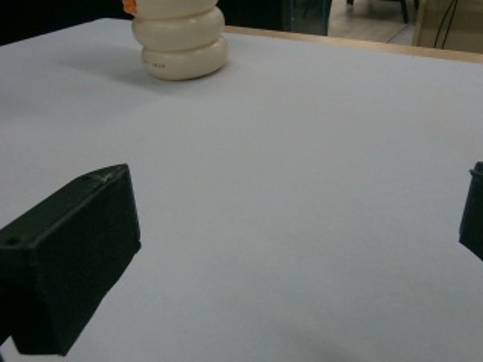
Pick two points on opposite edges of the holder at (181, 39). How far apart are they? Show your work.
Actual span ~ 9.6 cm
Edge pixels: (136, 39), (224, 39)
Span in the image = 224 - 136 = 88 px
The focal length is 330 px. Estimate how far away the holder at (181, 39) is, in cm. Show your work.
Distance from the camera = focal length * actual span / span in the image = 330 * 9.6 / 88 = 36.0 cm
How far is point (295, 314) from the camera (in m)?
0.151
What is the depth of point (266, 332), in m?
0.145
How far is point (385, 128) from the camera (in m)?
0.271
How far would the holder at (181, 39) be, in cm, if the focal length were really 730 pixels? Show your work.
Distance from the camera = focal length * actual span / span in the image = 730 * 9.6 / 88 = 79.6 cm
